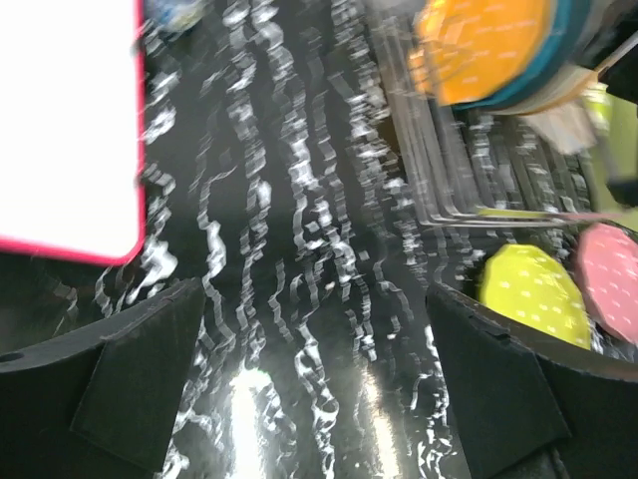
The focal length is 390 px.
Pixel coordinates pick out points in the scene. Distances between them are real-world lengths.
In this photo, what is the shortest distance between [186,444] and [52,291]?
0.164 meters

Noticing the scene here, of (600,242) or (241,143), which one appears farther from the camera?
(600,242)

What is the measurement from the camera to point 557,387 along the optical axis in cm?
6.9

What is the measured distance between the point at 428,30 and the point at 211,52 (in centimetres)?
32.3

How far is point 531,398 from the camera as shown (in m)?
0.078

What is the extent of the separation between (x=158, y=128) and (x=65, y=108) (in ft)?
0.346

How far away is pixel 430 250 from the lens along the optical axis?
49.3 cm

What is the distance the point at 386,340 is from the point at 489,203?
0.935 feet

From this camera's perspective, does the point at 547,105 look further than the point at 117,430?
Yes

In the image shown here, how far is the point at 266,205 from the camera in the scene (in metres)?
0.415

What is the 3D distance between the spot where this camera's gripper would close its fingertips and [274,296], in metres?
0.244

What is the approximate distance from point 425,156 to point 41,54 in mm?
437

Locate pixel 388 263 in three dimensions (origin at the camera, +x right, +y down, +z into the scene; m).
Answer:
(0.080, 0.024, 0.459)

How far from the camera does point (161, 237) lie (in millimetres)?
358

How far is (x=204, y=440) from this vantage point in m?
0.321

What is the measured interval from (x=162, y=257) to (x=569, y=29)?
0.536 m

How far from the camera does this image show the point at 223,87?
0.438 m

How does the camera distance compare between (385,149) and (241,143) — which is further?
(385,149)

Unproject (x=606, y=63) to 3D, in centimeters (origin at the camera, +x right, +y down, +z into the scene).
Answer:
(23.2, -14.5, 31.1)

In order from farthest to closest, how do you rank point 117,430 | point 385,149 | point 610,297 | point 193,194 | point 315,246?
1. point 610,297
2. point 385,149
3. point 315,246
4. point 193,194
5. point 117,430

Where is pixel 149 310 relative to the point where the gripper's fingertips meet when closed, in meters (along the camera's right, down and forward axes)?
(-0.046, -0.001, -0.042)

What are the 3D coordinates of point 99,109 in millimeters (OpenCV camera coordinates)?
(-182, -110, 317)

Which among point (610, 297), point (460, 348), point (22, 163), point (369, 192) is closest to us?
point (460, 348)

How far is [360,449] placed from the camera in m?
0.375

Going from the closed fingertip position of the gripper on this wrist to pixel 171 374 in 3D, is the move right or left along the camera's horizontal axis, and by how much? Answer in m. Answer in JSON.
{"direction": "left", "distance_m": 0.043}

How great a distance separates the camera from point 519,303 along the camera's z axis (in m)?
0.518

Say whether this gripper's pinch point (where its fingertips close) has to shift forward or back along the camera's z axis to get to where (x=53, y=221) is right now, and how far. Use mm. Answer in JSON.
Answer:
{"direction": "forward", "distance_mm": 110}
